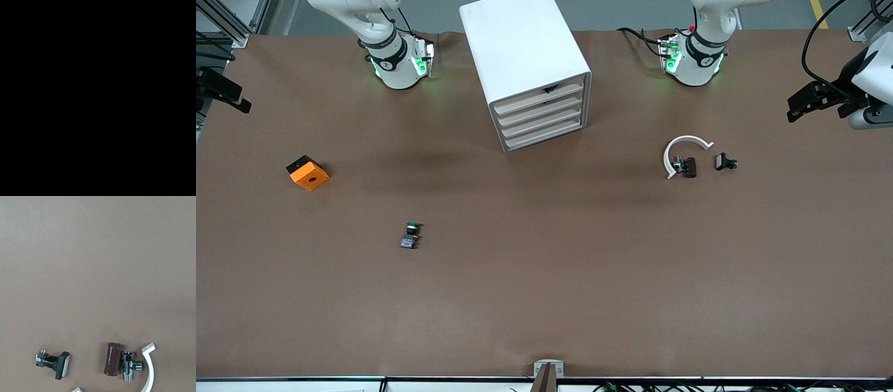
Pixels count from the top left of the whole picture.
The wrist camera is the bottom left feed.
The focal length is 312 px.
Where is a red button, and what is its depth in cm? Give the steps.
Position in the image: (111, 359)
Endpoints: (110, 375), (116, 343)
Size in the image = sqrt((116 - 110)**2 + (375 - 343)**2) = 33 px
Actual size ~ 6.3 cm
Distance from the camera = focal length * actual size / size in the image = 312 * 6.3 / 33 = 59.6 cm
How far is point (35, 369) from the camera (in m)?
0.642
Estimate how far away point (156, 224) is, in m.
0.559
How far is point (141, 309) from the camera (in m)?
0.598
